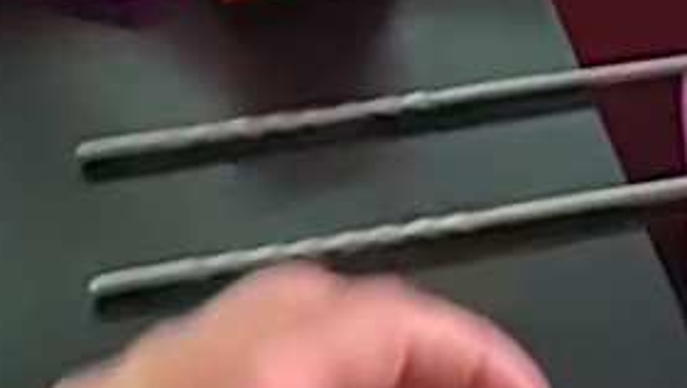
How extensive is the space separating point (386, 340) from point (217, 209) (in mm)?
394

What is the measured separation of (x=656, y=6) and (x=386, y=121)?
71.4cm

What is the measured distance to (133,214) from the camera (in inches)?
24.76

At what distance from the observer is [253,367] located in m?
0.239

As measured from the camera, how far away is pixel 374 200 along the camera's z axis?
639 mm

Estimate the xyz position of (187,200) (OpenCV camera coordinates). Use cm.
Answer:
(-6.4, 0.2, 65.1)

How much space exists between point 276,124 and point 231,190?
0.213 metres

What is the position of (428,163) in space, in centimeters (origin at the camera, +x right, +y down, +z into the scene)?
(3.5, -1.3, 63.8)

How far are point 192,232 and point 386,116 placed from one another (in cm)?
21.4

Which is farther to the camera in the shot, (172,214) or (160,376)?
(172,214)

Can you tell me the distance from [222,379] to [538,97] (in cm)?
24.0

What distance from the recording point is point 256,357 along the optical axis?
0.241 m

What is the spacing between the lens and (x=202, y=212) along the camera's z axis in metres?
0.649

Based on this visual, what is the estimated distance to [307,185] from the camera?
2.140 feet

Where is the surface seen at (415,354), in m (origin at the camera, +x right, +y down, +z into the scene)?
(0.012, 0.027, 0.263)

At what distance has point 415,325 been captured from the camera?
0.266 m

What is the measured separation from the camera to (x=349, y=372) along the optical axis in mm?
252

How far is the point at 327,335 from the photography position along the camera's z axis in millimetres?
252
